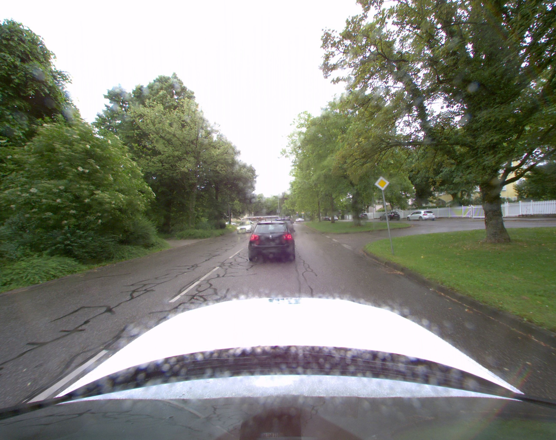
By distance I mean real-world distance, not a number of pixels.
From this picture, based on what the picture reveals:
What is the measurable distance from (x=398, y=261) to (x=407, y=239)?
5462 millimetres

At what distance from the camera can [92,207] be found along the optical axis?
8.53m

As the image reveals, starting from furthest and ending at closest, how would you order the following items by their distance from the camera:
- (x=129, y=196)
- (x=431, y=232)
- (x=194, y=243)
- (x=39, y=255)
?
(x=194, y=243), (x=431, y=232), (x=129, y=196), (x=39, y=255)

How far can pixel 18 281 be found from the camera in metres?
5.78

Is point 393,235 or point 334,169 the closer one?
point 334,169

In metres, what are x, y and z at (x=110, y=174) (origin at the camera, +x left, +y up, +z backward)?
(7.04, 1.77, -8.53)

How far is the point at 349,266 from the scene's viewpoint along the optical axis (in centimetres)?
663

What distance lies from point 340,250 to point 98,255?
33.5ft

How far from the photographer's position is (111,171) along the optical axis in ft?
29.7

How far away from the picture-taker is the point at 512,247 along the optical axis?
698 centimetres

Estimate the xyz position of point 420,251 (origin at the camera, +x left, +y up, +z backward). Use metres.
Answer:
(-5.22, -1.21, -7.86)

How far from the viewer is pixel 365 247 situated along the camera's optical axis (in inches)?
379

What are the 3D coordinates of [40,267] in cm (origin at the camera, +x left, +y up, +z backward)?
(727, -145, -627)

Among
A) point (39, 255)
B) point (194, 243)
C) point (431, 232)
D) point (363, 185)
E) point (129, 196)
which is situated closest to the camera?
point (39, 255)

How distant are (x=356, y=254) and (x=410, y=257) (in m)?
2.08

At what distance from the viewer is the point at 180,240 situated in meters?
19.6

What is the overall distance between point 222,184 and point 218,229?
549 cm

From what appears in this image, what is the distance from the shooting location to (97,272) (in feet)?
25.1

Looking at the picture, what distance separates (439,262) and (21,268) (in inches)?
479

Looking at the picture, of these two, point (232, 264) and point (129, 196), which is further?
point (129, 196)

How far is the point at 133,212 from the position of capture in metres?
9.85

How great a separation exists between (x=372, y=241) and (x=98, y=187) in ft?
40.7

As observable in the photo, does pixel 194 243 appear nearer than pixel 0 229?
No
